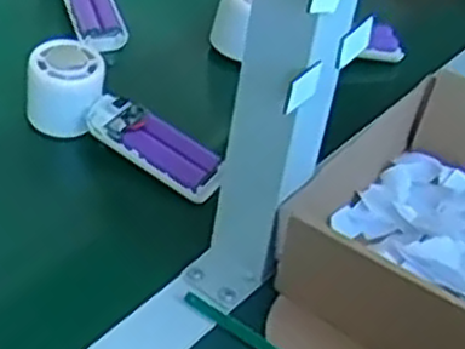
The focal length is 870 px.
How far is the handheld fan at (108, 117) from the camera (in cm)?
63.3
